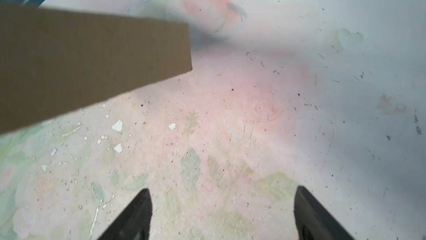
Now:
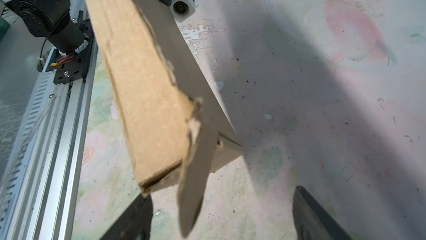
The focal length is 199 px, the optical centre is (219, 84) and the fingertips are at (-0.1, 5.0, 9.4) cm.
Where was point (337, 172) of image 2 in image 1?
[241, 135]
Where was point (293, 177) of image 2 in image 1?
[212, 165]
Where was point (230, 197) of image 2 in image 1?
[171, 224]
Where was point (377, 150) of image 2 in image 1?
[260, 96]
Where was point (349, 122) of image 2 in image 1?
[234, 87]
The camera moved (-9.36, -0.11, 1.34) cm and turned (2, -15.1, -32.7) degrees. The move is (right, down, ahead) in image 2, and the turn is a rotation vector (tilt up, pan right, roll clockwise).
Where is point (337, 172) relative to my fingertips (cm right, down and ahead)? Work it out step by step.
Same point in image 1: (241, 135)
Lens distortion: small
Without the rotation = (241, 135) rotated by (-2, 15.1, 32.7) degrees = (259, 164)
Shift in x = 259 − 337 = -78 px
Pixels from centre = 259 − 219 = 40 px
Depth = (focal length × move right − pixels from centre × move ahead) ÷ shift = (199 × (-9.36) − 40 × 1.34) ÷ (-78) = (-1862.64 − 53.6) ÷ (-78) = -1916.24 ÷ (-78) = 24.6 cm
Right of the camera ≈ 14.7 cm
Down from the camera ≈ 10.2 cm
From the fingertips = (right, down, depth) − fingertips = (14.7, 10.2, 24.6) − (-0.1, 5.0, 9.4) = (14.8, 5.2, 15.2) cm
Is that point where the fingertips would close? no
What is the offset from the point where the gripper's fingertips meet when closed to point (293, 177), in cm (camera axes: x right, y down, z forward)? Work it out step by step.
Same point in image 1: (212, 165)
Lens distortion: small
Without the rotation = (212, 165) rotated by (-2, 15.1, 32.7) degrees = (217, 170)
Shift in x = 217 − 293 = -76 px
Pixels from centre = 217 − 219 = -2 px
Depth = (focal length × move right − pixels from centre × move ahead) ÷ shift = (199 × (-9.36) − (-2) × 1.34) ÷ (-76) = (-1862.64 − (-2.68)) ÷ (-76) = -1859.96 ÷ (-76) = 24.5 cm
Right of the camera ≈ 9.1 cm
Down from the camera ≈ 10.8 cm
From the fingertips = (right, down, depth) − fingertips = (9.1, 10.8, 24.5) − (-0.1, 5.0, 9.4) = (9.2, 5.8, 15.1) cm
Is that point where the fingertips would close? no
